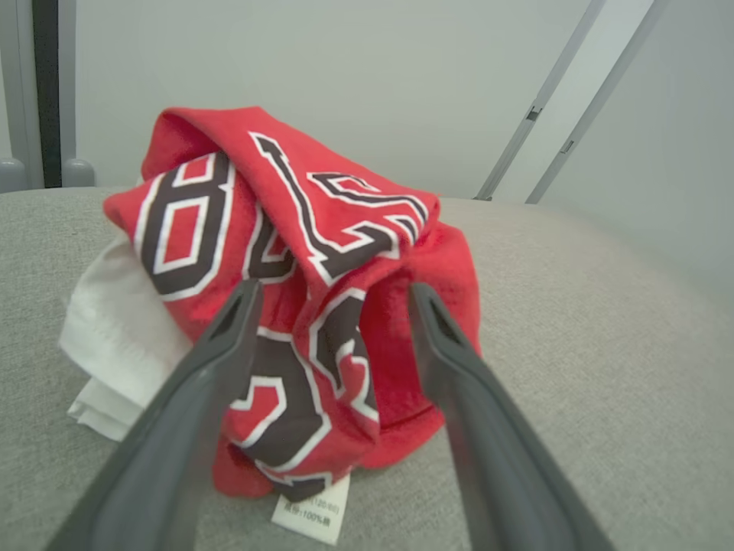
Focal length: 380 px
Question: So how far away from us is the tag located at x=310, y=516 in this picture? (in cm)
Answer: Around 13.5 centimetres.

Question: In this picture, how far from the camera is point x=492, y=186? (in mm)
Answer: Around 1204 millimetres.

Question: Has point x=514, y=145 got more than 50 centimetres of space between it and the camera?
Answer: Yes.

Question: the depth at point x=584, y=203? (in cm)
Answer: Around 102.4 centimetres.

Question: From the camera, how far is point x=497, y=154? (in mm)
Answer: Around 1109 millimetres.

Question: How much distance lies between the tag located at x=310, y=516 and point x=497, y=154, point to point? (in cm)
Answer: Around 114.1 centimetres.

